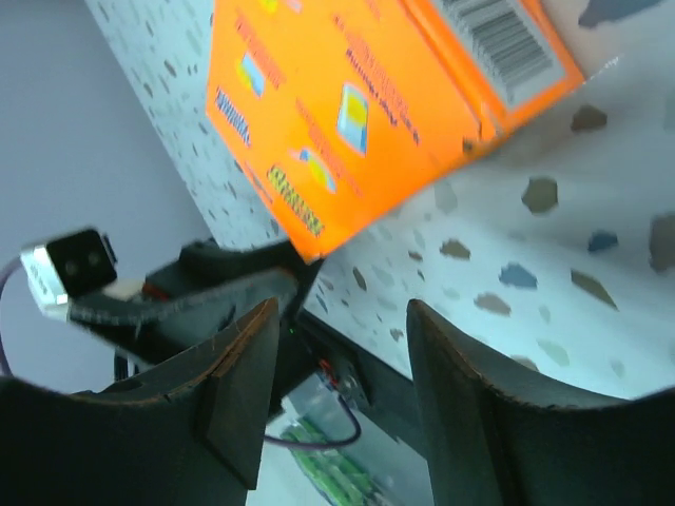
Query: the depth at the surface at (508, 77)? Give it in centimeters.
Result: Somewhere near 9.1 centimeters.
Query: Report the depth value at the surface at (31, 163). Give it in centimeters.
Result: The camera is 49.6 centimeters from the surface at (31, 163).
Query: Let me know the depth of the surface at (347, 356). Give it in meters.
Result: Close to 0.384 meters.
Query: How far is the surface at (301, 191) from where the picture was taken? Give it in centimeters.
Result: It's about 18.2 centimeters away.
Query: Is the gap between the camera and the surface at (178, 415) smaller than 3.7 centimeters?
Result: No
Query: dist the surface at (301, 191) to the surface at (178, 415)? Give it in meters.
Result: ~0.133 meters
